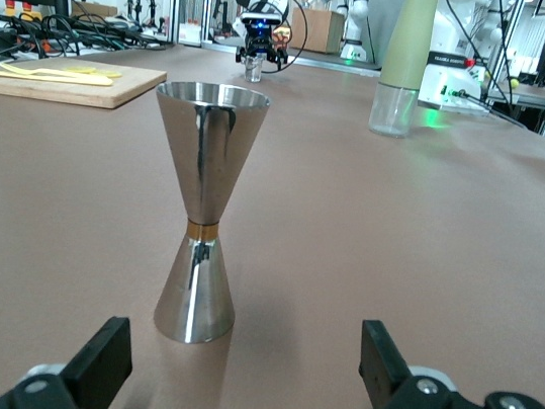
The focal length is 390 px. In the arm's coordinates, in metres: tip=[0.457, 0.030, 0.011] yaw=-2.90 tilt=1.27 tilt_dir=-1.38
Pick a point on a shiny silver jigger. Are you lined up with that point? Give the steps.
Shiny silver jigger: at (211, 120)
Spot straight below the gripper: (242, 369)
Error right in the picture ≈ -0.022 m
Error up in the picture ≈ 0.014 m
Picture right, in the arm's axes = (cos(yaw), sin(yaw)) = (cos(-2.90), sin(-2.90)) = (-0.971, -0.239)
Picture up, in the arm's axes = (-sin(yaw), cos(yaw)) = (0.239, -0.971)
Move = error right × picture right + error up × picture up = -0.022 × (-0.971, -0.239) + 0.014 × (0.239, -0.971) = (0.025, -0.008) m
New position = tip + move = (0.457, 0.030) + (0.025, -0.008) = (0.482, 0.022) m
Distance to move = √(0.025² + (-0.008)²) = 0.026 m
Lined up (within 0.02 m)? 0.026 ≥ 0.02, so no
